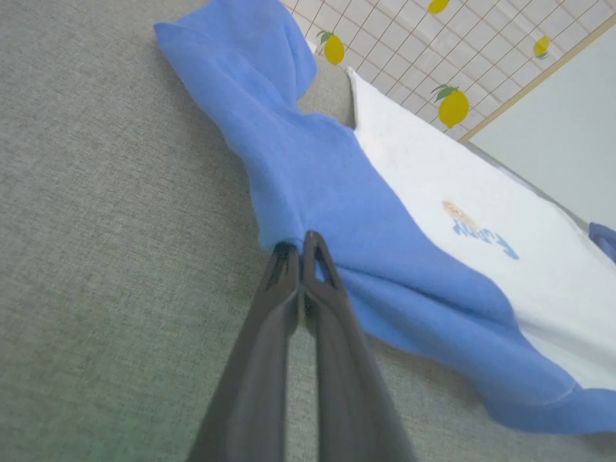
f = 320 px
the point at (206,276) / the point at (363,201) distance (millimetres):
99
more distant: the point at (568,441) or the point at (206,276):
point at (568,441)
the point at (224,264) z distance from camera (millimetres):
137
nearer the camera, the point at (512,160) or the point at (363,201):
point at (363,201)
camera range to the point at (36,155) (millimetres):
119
